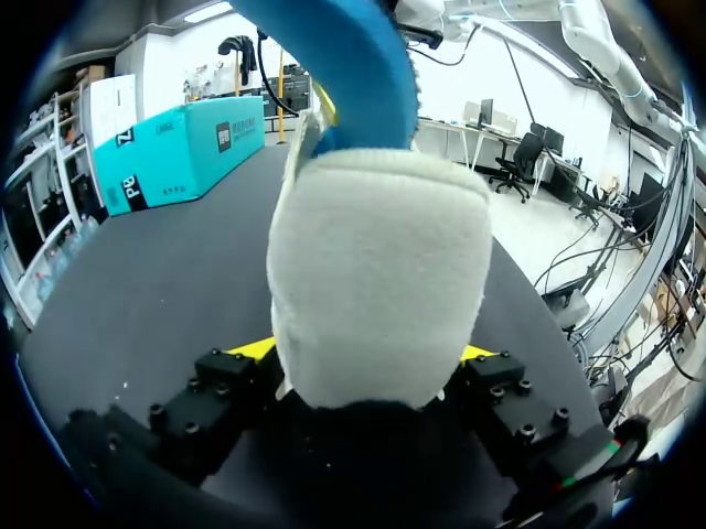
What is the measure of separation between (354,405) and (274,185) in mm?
340

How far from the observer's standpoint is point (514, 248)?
1560mm

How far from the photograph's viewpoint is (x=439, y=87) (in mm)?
2345

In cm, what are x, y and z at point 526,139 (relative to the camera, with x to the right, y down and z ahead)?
(194.0, -137.9, 188.8)

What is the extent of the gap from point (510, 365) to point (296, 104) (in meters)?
2.863

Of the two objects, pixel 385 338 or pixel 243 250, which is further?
pixel 243 250

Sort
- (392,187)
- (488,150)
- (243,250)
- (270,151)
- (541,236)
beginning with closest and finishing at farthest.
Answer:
(392,187) → (243,250) → (270,151) → (541,236) → (488,150)

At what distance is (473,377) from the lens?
0.064 meters

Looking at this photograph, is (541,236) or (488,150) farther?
(488,150)

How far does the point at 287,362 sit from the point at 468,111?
141.93 inches

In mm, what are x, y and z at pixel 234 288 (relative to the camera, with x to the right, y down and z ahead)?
(-99, 23, 166)

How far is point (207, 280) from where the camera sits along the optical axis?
0.170 meters

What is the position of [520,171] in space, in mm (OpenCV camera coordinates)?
(1926, -1044, 2135)

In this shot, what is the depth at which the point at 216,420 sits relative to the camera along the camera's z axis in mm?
41

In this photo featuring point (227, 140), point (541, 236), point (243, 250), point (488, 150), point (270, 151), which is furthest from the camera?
point (488, 150)

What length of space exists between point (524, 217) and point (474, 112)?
1693mm

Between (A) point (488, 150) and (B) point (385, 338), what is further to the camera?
(A) point (488, 150)

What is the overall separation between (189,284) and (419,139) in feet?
10.868

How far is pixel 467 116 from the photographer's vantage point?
101.27 inches

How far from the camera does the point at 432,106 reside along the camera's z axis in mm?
2521

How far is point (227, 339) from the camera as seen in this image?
13.0cm

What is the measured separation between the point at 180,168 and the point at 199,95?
10.871 ft

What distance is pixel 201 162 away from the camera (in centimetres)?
28.5
